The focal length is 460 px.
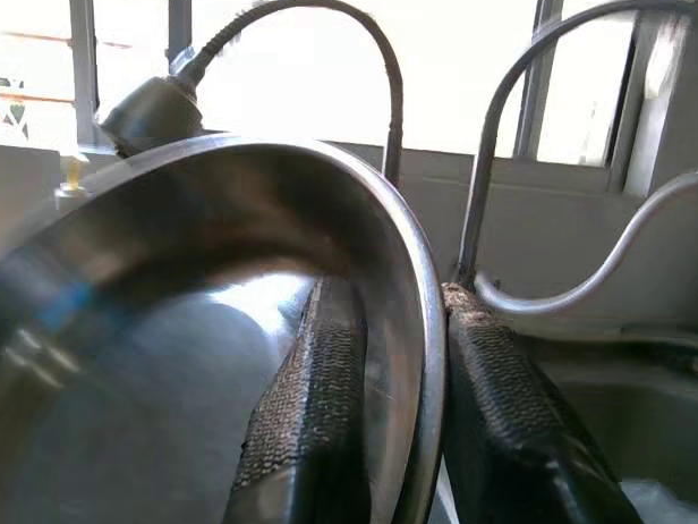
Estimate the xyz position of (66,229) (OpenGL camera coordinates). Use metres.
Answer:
(-0.103, 0.012, -0.167)

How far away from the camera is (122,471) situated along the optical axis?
132 millimetres

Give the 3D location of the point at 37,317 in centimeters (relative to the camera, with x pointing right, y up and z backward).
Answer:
(-11.2, -2.0, -16.5)

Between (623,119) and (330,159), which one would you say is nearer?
(330,159)

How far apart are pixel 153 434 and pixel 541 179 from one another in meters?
0.518

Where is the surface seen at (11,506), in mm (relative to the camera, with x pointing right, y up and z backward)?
(-99, -72, -135)

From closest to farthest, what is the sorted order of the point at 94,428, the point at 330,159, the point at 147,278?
the point at 330,159, the point at 94,428, the point at 147,278

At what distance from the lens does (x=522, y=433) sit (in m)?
0.059

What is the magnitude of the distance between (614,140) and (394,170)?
0.368 meters

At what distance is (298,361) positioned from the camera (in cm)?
6.9

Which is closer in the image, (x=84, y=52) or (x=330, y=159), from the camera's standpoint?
(x=330, y=159)

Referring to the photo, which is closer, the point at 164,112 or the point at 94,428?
the point at 94,428

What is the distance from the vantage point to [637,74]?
22.22 inches

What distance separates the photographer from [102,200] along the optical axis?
165 mm

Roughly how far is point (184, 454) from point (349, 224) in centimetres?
8.0

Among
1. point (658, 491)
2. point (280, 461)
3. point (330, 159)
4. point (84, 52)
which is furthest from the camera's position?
point (84, 52)

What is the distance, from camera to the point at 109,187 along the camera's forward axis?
164 millimetres

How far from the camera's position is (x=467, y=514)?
0.065 meters

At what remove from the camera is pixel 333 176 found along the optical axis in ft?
0.417

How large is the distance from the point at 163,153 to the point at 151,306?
56 millimetres

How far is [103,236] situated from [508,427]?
0.160 m

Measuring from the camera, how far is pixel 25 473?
5.59 inches
